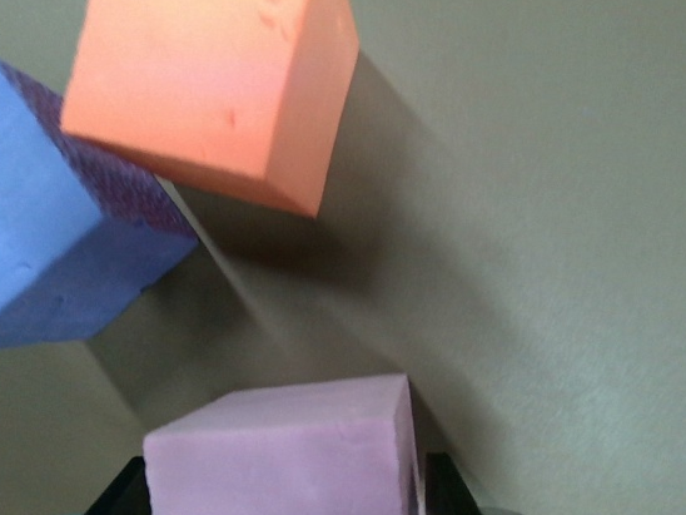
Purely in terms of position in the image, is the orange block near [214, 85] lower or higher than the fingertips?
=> In the image, the orange block near [214, 85] appears higher than the fingertips.
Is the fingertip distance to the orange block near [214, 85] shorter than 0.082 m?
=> No
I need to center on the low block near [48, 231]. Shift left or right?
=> For the low block near [48, 231], it's left.
